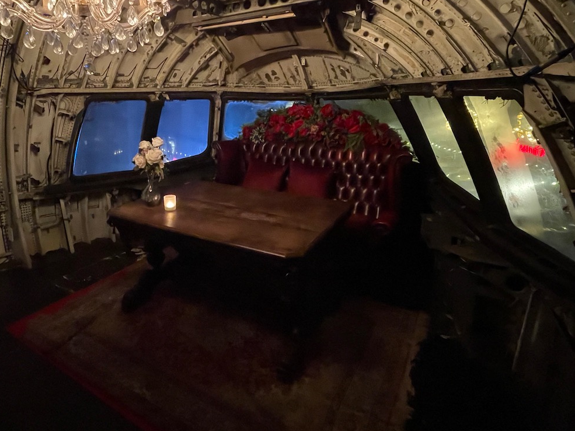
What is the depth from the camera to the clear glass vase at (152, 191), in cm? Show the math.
Opposite edges: (151, 176), (151, 206)
Actual size across the line of sight: about 30.6 cm
Apparent size = 206 - 176 = 30 px
Focal length: about 320 px
Depth = focal length * actual size / apparent size = 320 * 30.6 / 30 = 326.4 cm
